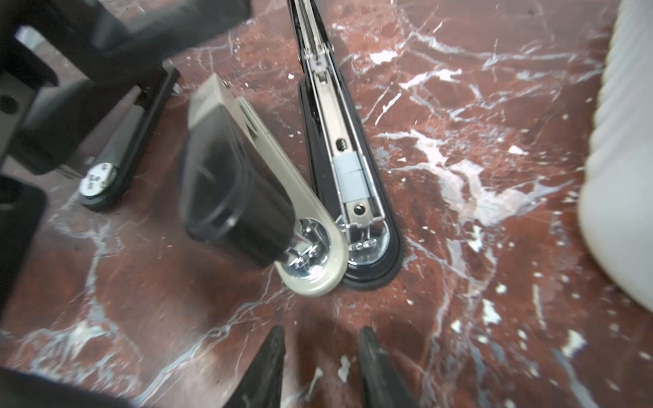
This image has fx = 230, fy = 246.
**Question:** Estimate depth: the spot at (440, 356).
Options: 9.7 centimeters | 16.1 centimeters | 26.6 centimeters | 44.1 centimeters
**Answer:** 9.7 centimeters

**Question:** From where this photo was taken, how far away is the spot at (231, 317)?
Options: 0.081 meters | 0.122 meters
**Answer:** 0.122 meters

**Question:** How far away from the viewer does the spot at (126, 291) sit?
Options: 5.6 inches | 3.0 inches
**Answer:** 5.6 inches

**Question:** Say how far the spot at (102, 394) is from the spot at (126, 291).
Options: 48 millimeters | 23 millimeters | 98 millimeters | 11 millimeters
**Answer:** 48 millimeters

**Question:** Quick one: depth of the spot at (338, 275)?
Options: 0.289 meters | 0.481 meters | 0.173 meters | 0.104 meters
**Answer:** 0.104 meters

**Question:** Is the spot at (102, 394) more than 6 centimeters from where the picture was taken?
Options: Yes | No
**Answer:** Yes

